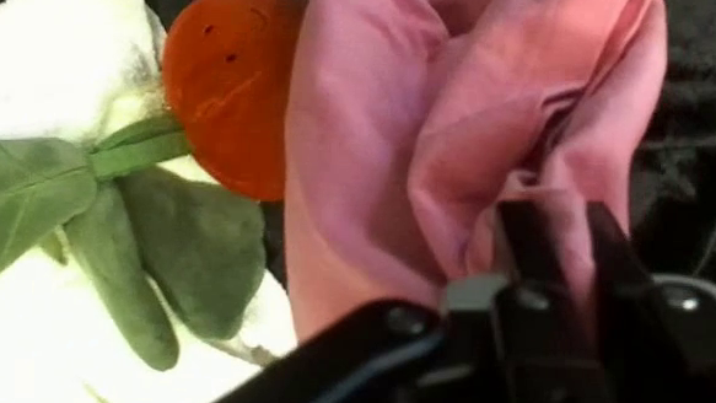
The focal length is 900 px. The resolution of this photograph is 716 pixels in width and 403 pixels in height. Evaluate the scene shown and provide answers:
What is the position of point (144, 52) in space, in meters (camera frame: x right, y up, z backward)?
(-0.084, 0.059, -0.354)

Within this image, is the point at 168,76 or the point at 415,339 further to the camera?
the point at 168,76

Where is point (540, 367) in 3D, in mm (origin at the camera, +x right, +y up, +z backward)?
(21, -19, -105)

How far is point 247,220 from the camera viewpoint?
0.378 meters

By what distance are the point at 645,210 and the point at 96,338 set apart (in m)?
0.266

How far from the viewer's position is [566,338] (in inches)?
4.58

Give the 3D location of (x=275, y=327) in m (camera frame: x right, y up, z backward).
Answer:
(-0.036, -0.055, -0.403)

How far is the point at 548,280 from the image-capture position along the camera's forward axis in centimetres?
13.6

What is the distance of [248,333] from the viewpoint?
398 mm

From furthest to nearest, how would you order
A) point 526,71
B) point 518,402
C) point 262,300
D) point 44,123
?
point 262,300
point 44,123
point 526,71
point 518,402

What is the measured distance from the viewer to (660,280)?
137mm

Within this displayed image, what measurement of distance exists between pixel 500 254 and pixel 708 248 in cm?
33.3

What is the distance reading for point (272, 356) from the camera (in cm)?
40.6

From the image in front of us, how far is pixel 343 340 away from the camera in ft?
0.385

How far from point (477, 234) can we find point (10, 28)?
24.6cm

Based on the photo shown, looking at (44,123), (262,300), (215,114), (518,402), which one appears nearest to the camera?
(518,402)

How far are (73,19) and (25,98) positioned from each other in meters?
0.035

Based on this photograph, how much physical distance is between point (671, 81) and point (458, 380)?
0.345 metres

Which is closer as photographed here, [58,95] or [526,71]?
[526,71]

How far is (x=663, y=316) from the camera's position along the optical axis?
0.405 feet

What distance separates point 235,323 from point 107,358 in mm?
81

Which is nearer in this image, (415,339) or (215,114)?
(415,339)

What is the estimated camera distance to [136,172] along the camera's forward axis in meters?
0.337
